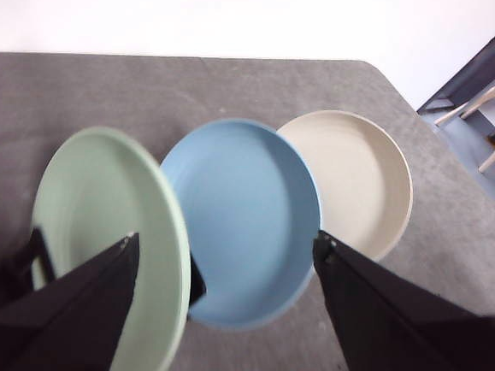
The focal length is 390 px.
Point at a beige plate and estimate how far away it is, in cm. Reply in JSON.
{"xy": [356, 165], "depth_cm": 50.1}
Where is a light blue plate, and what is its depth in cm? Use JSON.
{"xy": [243, 185], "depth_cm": 41.0}
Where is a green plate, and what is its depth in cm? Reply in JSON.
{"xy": [104, 191], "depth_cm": 33.5}
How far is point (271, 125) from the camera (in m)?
0.685
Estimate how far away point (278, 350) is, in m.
0.447
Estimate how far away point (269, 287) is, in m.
0.365
